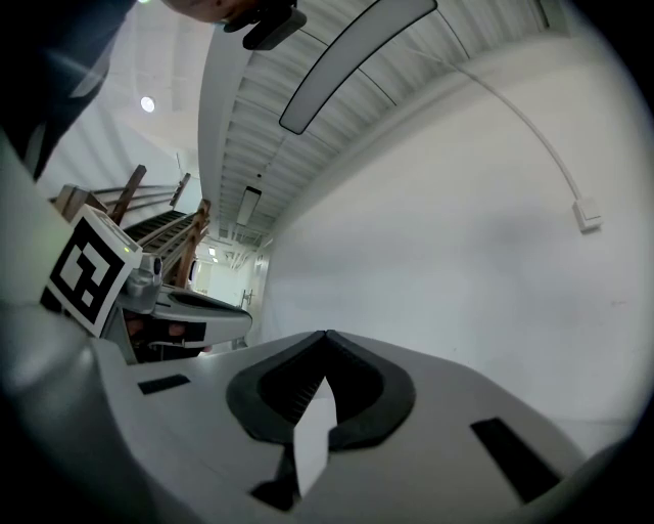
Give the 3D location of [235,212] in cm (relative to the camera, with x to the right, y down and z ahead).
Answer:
(-178.2, -89.5, 267.8)

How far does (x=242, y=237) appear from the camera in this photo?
369.2 cm

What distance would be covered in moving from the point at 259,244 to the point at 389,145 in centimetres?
378.4

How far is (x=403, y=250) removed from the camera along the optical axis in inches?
24.16

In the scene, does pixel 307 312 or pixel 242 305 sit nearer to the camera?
pixel 307 312

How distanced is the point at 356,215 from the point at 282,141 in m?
1.132

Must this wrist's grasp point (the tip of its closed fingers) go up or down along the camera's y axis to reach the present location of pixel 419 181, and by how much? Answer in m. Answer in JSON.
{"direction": "up", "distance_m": 0.402}

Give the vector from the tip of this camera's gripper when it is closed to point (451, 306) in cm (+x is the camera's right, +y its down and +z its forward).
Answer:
(40.5, 10.1, 30.6)

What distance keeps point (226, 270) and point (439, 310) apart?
6.136 metres

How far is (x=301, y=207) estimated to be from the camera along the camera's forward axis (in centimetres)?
176.1

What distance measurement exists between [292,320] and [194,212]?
2.069 m

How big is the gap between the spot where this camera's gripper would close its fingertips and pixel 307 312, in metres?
1.083

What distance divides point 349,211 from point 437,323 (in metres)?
0.793

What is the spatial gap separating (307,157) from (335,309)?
4.952 ft

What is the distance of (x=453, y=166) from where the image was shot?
0.474 m

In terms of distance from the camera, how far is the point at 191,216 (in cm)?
174.6

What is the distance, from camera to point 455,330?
381 millimetres

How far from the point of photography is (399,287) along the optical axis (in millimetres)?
590

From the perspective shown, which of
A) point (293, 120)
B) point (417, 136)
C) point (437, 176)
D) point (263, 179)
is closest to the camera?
point (437, 176)

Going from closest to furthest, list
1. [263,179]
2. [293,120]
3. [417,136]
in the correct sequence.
[417,136], [293,120], [263,179]

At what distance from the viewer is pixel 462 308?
15.02 inches

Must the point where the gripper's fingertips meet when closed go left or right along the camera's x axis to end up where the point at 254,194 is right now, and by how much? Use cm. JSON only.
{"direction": "left", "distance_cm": 85.1}

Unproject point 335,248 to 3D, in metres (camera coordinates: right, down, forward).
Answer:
(0.052, -0.070, 1.022)

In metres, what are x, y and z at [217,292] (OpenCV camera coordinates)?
(-3.842, 1.161, 4.665)

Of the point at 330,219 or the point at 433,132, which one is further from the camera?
the point at 330,219

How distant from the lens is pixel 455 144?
0.465 metres
